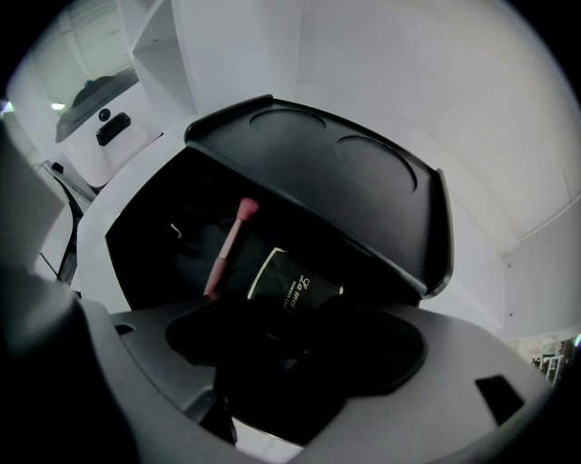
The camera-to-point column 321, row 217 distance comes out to 77 mm.
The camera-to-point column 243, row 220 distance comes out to 131 mm.
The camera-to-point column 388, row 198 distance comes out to 85 mm.
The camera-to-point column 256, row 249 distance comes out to 129 mm.
